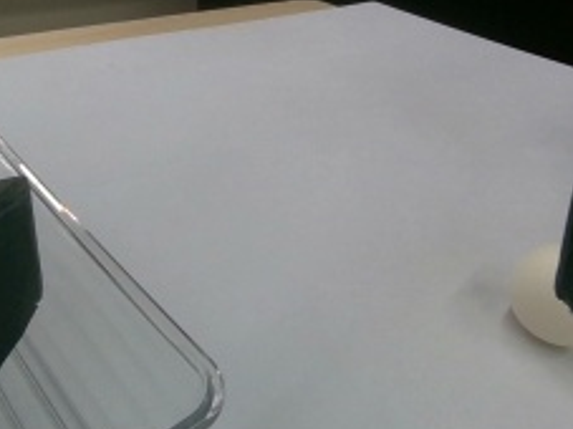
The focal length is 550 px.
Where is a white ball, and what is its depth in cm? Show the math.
Position in the image: (543, 316)
Endpoints: (527, 257), (561, 344)
Apparent size = sqrt((561 - 527)^2 + (344 - 257)^2) = 93 px
Actual size: about 3.4 cm
Distance from the camera = focal length * actual size / apparent size = 550 * 3.4 / 93 = 20.1 cm
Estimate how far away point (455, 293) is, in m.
0.243
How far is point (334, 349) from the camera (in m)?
0.208
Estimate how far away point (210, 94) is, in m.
0.394
